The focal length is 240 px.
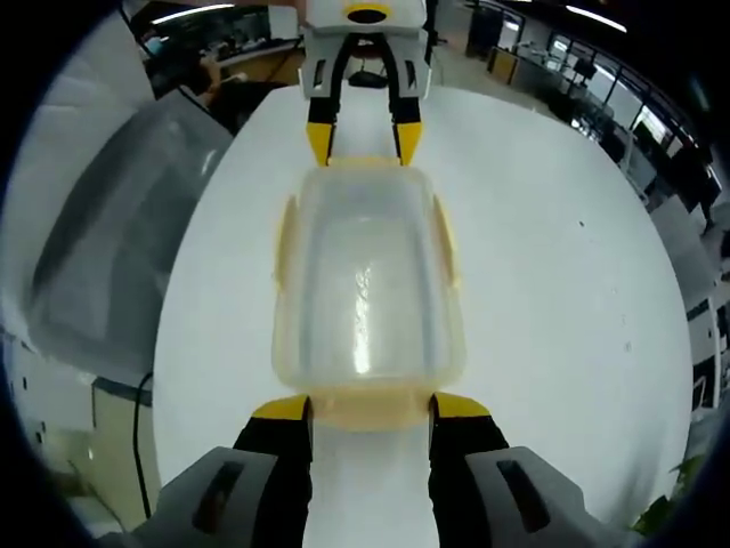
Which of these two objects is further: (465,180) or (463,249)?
(465,180)

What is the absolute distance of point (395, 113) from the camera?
158 mm

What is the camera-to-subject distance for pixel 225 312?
202mm

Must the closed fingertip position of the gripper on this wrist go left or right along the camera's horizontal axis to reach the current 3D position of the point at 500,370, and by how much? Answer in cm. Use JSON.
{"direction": "right", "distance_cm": 10.8}

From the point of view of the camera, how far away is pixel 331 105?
15.3 centimetres

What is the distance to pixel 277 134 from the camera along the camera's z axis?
33.7 cm

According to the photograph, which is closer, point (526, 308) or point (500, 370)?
point (500, 370)

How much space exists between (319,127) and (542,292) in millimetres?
275

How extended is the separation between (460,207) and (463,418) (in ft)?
0.804

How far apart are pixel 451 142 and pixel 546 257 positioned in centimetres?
23.5

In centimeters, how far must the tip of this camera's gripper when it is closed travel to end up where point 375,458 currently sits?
8.9

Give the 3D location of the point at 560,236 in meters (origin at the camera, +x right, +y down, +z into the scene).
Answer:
(0.270, -0.061, 0.256)

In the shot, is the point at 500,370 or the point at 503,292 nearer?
the point at 500,370

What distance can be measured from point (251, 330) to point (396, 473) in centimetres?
17.5

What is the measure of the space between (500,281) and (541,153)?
1.234 feet

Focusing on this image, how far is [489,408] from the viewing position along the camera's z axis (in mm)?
170

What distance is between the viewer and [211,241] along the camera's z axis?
23.8 centimetres

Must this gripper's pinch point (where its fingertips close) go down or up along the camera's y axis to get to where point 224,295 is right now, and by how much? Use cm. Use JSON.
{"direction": "up", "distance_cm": 4.1}

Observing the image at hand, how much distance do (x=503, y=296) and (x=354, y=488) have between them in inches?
8.80

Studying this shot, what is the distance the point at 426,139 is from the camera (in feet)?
1.082

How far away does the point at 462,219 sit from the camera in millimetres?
256

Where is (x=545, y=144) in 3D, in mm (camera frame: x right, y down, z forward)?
(418, -320, 386)

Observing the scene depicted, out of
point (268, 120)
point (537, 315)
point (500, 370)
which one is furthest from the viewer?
point (268, 120)

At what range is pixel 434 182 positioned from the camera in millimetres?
282

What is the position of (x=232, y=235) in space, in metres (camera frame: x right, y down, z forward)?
(-0.155, -0.051, 0.241)

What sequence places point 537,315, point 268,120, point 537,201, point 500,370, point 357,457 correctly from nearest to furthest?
point 357,457
point 500,370
point 537,315
point 537,201
point 268,120

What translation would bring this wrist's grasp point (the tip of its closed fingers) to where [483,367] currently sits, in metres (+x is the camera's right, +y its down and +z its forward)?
(0.090, 0.021, 0.058)
